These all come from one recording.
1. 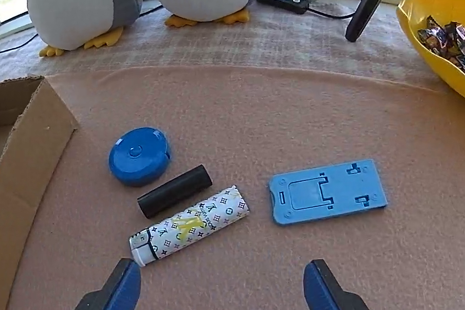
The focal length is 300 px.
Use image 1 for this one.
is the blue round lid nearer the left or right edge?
Left.

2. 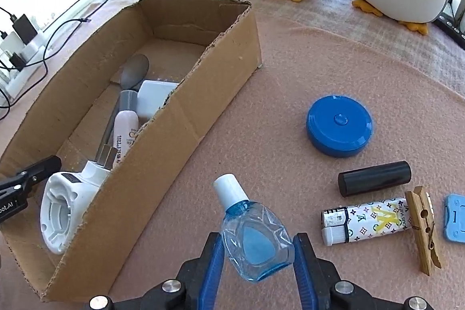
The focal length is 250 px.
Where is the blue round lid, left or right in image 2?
Right.

